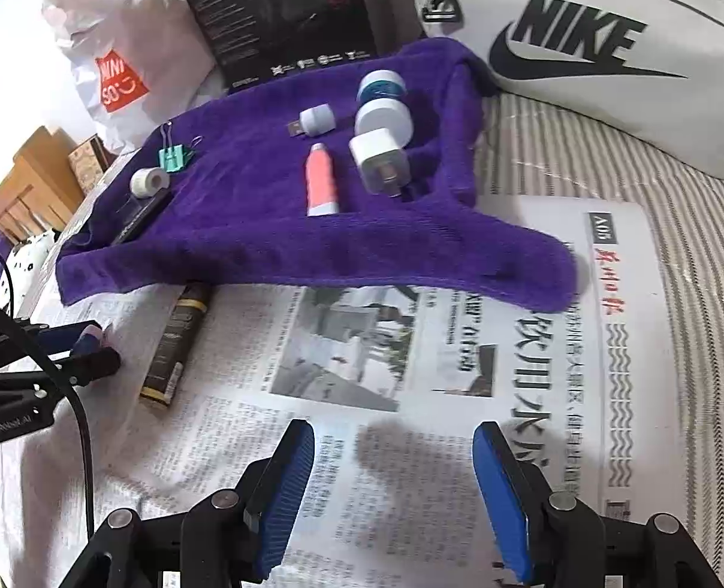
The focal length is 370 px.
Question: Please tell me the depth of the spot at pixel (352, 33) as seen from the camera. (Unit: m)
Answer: Its depth is about 0.332 m.

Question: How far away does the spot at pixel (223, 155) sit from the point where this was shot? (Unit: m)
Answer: The camera is 0.304 m from the spot at pixel (223, 155).

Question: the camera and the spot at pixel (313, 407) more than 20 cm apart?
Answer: no

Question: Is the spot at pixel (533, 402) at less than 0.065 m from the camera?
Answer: no

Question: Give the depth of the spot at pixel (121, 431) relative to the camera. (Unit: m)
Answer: Estimated at 0.169 m.

